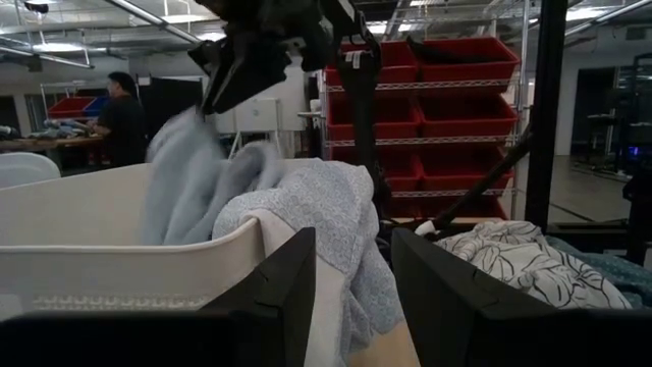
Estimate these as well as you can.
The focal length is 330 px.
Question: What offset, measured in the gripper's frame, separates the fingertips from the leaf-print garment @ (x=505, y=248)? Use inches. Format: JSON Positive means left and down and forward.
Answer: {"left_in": -7.1, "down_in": 5.1, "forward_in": 8.4}

